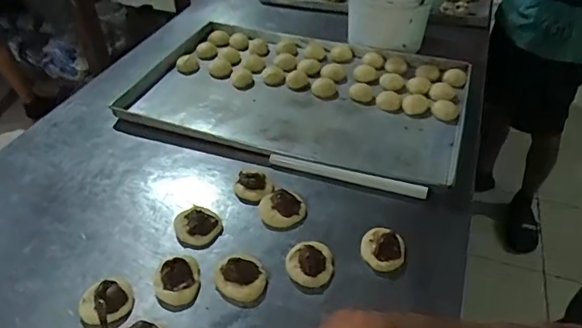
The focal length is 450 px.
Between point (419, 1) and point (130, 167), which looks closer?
point (130, 167)

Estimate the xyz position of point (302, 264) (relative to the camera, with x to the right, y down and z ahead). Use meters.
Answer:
(0.017, 0.148, 0.665)

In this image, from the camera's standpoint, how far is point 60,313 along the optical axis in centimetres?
64.0

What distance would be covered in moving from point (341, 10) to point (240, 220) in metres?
0.805

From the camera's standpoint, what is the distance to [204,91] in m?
1.046

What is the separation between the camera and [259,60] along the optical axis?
109.7 cm

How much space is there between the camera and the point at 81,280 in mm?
679

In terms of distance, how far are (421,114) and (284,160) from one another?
32.4 centimetres

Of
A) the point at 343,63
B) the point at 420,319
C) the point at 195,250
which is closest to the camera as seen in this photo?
the point at 420,319

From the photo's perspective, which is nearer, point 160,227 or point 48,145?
point 160,227

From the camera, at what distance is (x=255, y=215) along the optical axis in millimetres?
762

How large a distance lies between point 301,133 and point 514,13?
0.771 m

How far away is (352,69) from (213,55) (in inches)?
14.39

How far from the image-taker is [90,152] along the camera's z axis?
902mm

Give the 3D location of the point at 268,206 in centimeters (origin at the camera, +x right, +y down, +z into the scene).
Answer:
(-3.8, 7.2, 76.0)

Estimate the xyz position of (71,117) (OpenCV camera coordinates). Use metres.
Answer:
(-0.490, -0.103, 1.005)

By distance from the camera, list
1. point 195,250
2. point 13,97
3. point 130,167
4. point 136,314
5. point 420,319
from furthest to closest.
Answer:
point 13,97 → point 130,167 → point 195,250 → point 136,314 → point 420,319

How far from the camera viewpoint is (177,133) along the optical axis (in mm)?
918

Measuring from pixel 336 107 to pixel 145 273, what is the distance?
0.512 meters

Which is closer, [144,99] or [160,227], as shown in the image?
[160,227]

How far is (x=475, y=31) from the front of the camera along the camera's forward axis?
127.5 centimetres

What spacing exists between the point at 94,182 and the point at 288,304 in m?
0.441

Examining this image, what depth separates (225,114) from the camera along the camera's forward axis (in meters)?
0.975
